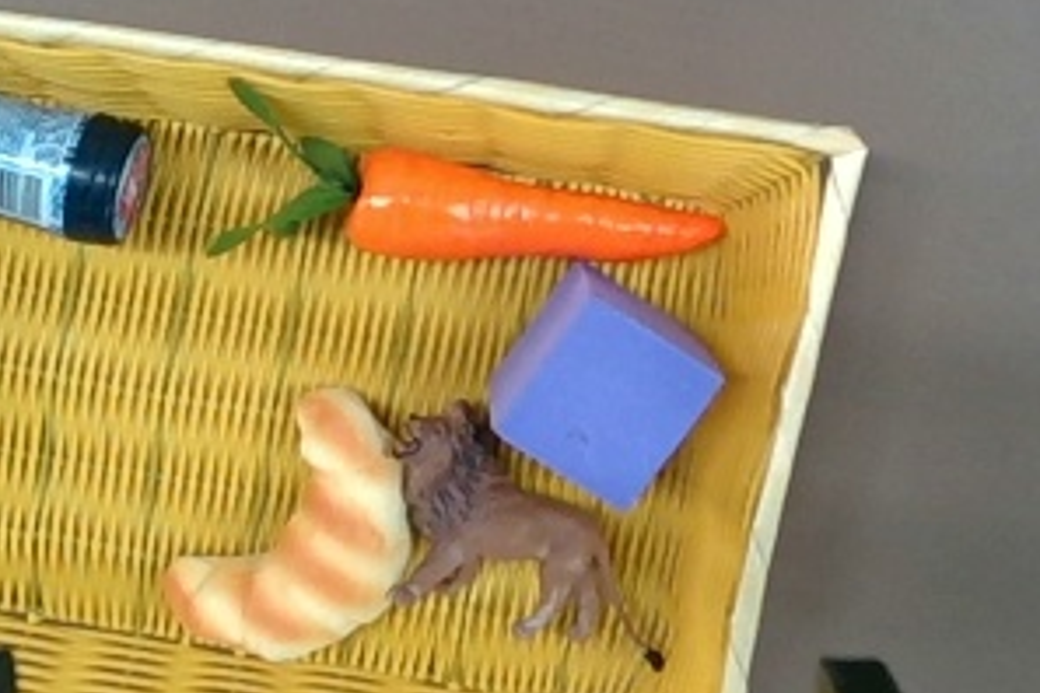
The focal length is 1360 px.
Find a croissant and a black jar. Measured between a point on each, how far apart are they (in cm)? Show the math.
Croissant: pixel (299, 533), depth ≈ 52.9 cm
Black jar: pixel (26, 155), depth ≈ 48.4 cm
Difference in the image plane ≈ 17.2 cm
Depth difference = 52.9 − 48.4 = 4.5 cm
Total distance = √(difference in the image plane² + depth difference²) = √(17.2² + 4.5²) = 17.8 cm
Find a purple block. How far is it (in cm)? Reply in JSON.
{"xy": [607, 386], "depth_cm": 48.2}
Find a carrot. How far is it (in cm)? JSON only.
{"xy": [530, 208], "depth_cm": 50.8}
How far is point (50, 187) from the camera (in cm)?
48.5
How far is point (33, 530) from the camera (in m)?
0.556
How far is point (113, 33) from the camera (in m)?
0.460
